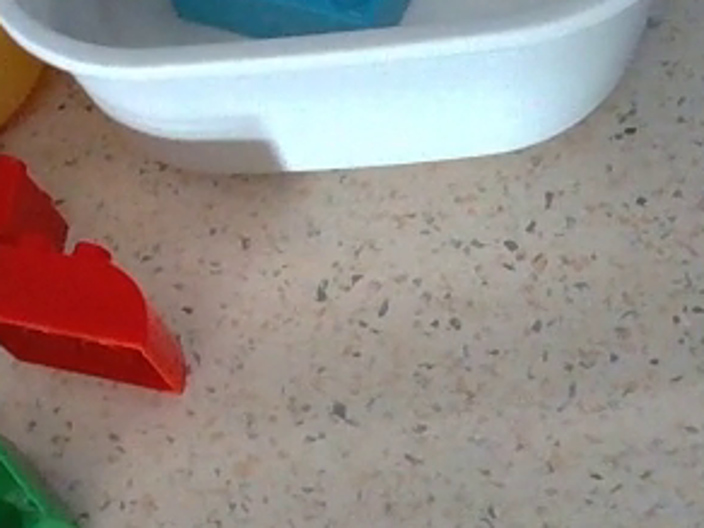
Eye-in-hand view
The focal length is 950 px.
| range to the spot at pixel 599,34 | 20 cm |
| camera proximity the spot at pixel 411,66 vs the spot at pixel 198,141 | The spot at pixel 411,66 |
| the white tray at pixel 471,66 distance from viewpoint | 20 cm |
| Euclidean distance the red sloped brick at pixel 73,314 to the white tray at pixel 471,66 | 10 cm |
| the red sloped brick at pixel 73,314 camera depth | 21 cm |
| depth to the spot at pixel 519,71 | 20 cm |
